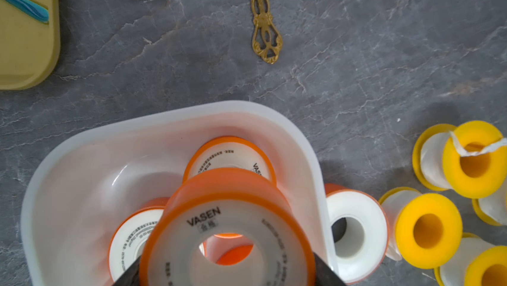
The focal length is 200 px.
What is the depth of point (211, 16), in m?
0.167
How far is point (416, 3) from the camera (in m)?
0.176
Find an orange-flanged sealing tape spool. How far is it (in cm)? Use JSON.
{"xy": [423, 216], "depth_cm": 16.7}
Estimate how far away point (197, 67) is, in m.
0.169
